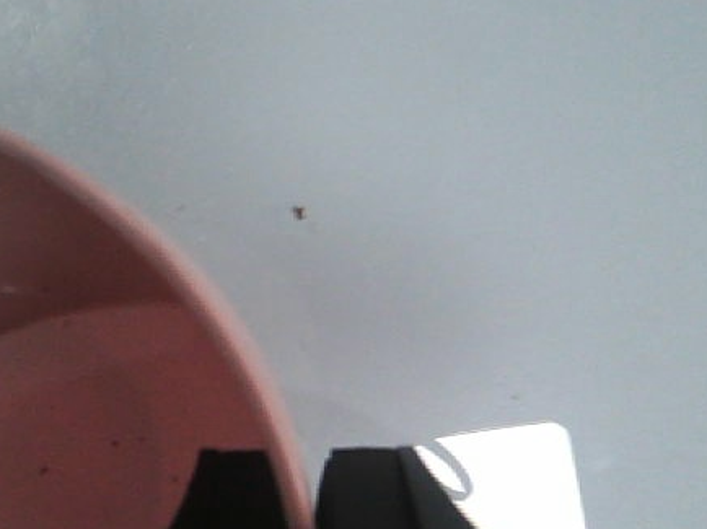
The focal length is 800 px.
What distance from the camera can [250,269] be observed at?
0.226 m

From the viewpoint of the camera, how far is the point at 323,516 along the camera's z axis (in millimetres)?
95

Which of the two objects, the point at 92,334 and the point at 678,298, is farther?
the point at 678,298

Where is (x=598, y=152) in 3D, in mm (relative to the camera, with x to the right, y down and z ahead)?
(69, -32, 235)

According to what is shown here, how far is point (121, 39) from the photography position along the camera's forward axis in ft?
0.749

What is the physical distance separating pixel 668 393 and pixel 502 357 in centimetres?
4.7

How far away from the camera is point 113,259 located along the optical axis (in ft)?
0.517

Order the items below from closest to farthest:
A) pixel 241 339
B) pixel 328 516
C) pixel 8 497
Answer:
pixel 328 516 → pixel 8 497 → pixel 241 339

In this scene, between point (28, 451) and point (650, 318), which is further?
point (650, 318)

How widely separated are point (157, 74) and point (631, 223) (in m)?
0.141

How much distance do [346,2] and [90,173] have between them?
0.088 m

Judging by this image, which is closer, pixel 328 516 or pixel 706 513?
pixel 328 516

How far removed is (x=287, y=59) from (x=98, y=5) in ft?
0.185

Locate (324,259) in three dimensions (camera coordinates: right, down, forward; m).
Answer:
(-0.008, -0.001, 0.228)

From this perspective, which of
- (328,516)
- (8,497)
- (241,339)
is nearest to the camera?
(328,516)

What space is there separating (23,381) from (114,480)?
0.028 meters

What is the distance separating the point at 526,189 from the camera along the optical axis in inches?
9.19

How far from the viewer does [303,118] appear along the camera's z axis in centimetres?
23.0

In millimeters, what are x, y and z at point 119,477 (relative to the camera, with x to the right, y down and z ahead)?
(-48, 44, 161)

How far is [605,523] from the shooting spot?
0.230m

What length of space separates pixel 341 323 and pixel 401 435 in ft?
0.119

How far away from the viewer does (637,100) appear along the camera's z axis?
23.7cm

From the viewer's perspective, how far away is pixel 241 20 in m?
0.231
